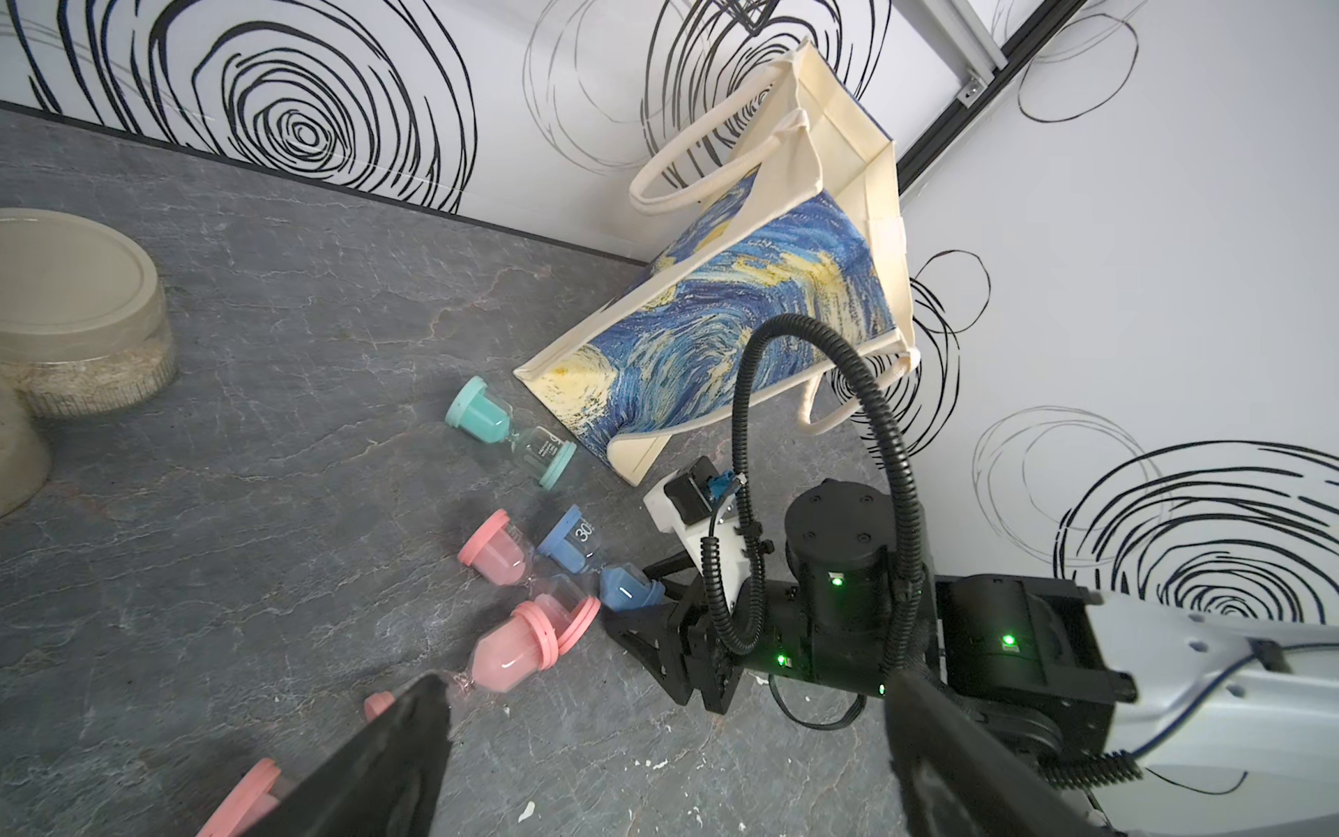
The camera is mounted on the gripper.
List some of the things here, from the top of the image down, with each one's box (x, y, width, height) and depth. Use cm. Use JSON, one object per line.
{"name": "blue yellow tote bag", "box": [515, 42, 403, 443], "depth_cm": 29.8}
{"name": "clear plastic jar", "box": [537, 505, 64, 68], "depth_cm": 36.1}

